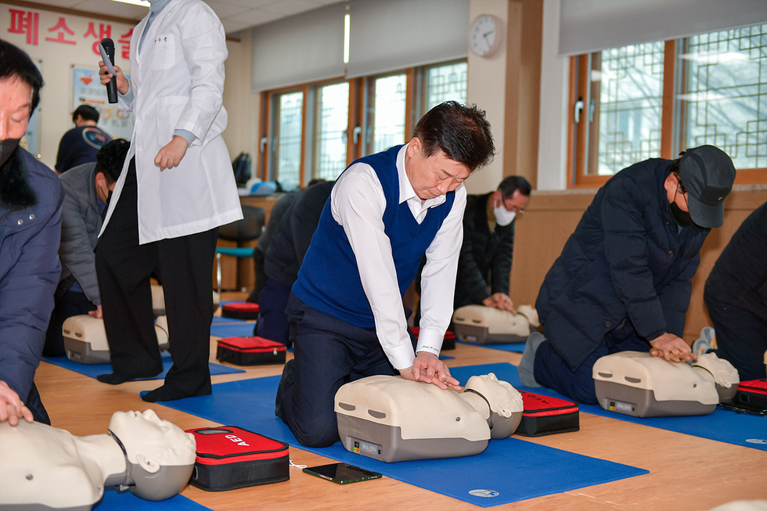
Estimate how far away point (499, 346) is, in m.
4.16
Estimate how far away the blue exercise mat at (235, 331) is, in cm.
444.9
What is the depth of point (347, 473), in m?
1.74
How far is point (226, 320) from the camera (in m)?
4.91
